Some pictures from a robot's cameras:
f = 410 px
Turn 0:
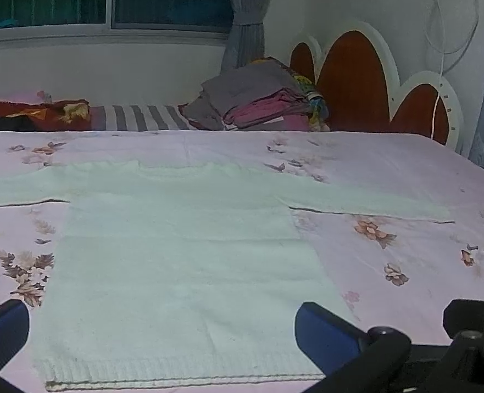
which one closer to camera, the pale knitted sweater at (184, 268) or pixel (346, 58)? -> pale knitted sweater at (184, 268)
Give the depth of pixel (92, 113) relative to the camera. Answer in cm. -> 208.9
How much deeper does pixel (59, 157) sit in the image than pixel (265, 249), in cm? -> 20.7
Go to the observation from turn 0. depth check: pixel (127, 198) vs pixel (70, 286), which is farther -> pixel (127, 198)
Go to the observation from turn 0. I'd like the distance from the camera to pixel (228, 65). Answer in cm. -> 240.9
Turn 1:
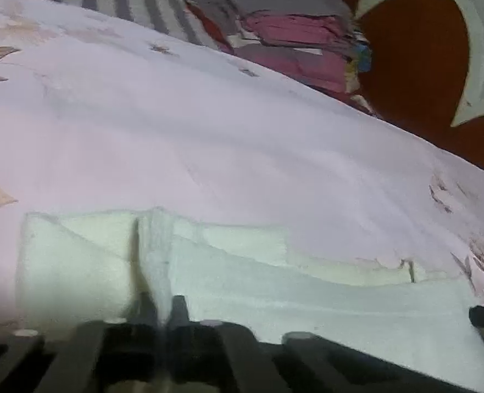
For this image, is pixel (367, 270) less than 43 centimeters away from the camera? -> yes
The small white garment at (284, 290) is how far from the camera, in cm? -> 21.2
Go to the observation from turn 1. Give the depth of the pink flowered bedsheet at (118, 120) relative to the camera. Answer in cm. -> 23.1
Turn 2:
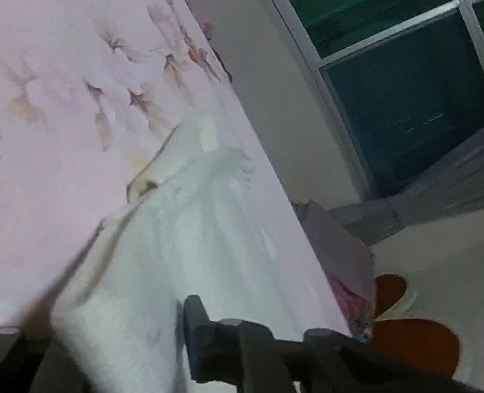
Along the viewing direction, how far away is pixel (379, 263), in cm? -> 211.7
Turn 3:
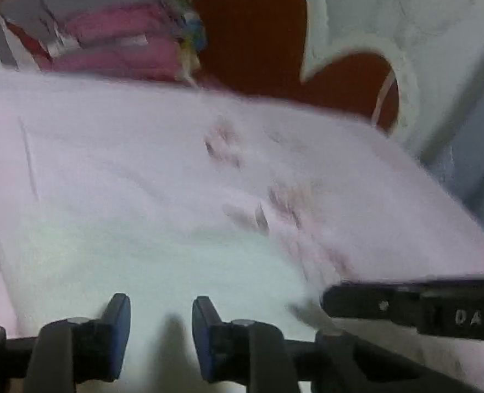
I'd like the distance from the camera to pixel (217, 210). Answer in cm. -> 36.5
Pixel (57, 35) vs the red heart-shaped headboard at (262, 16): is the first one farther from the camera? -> no
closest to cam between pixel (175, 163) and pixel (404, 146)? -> pixel (175, 163)
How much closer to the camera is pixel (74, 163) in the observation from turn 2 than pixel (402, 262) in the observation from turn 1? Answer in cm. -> 18.0
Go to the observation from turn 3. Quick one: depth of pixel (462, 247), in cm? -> 65.6
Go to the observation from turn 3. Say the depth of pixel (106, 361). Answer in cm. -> 9.8
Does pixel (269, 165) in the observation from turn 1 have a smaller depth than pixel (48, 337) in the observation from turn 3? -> no
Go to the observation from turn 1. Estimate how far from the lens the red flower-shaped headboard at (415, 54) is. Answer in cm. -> 136.5
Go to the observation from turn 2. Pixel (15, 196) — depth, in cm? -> 10.8
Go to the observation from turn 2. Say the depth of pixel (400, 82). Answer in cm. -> 189.2
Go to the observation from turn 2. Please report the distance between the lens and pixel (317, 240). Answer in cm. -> 164.7
